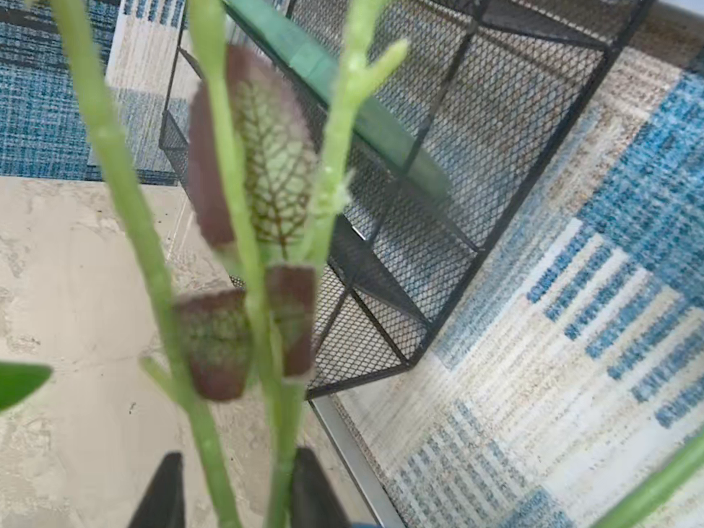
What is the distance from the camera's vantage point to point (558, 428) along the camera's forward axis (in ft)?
1.230

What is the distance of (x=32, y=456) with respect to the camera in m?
0.303

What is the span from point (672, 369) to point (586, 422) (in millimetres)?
59

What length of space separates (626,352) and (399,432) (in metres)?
0.187

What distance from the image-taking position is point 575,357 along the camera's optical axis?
365mm

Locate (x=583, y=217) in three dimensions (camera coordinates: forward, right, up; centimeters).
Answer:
(35.5, 14.2, 3.1)

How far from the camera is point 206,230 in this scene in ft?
0.257

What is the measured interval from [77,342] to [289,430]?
370 millimetres

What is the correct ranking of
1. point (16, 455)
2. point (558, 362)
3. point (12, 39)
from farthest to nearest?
point (12, 39), point (558, 362), point (16, 455)

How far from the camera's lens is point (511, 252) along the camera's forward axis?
15.22 inches

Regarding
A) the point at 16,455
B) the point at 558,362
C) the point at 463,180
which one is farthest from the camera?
the point at 463,180

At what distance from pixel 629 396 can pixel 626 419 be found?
0.043 feet

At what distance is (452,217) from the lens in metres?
0.399

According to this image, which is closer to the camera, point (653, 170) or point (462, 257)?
point (653, 170)

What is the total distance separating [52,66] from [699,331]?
1.962 ft

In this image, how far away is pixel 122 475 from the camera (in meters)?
0.330

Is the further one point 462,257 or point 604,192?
point 462,257

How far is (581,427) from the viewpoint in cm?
36.5

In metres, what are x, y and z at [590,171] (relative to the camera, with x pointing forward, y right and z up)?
(0.348, 0.145, 0.057)

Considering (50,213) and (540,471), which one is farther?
(50,213)

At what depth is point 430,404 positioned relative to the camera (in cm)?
43.8

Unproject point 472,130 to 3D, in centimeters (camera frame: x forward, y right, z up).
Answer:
(38.9, 8.6, 9.5)

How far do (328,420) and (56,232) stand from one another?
325 mm
